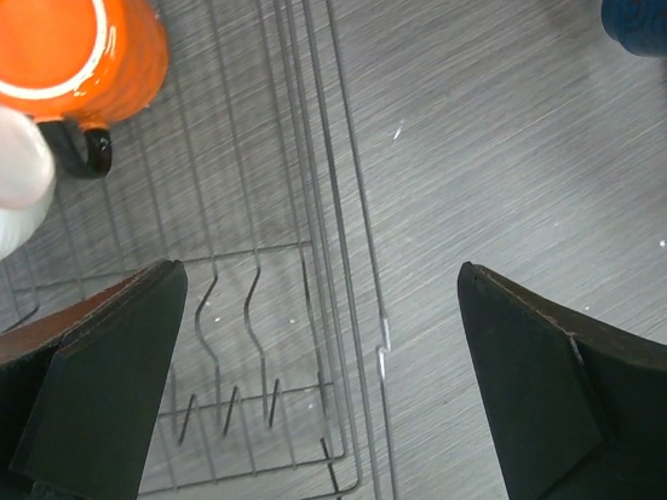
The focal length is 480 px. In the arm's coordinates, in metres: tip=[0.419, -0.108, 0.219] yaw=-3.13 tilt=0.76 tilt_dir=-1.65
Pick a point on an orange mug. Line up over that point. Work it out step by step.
Orange mug: at (49, 33)
Where the gripper would land: (298, 203)
Error right in the image ≈ -0.118 m
Error up in the image ≈ 0.091 m
Image right, in the arm's axes = (cos(yaw), sin(yaw)) = (cos(-3.13), sin(-3.13)) = (-1.000, -0.012)
Image up, in the arm's axes = (-sin(yaw), cos(yaw)) = (0.012, -1.000)
Move = error right * image right + error up * image up = -0.118 * (-1.000, -0.012) + 0.091 * (0.012, -1.000) = (0.119, -0.090) m
New position = tip + move = (0.419, -0.108) + (0.119, -0.090) = (0.538, -0.198) m
Distance to move = sqrt(0.119^2 + (-0.090)^2) = 0.149 m
Lined up already (within 0.02 m)? 0.149 >= 0.02, so no
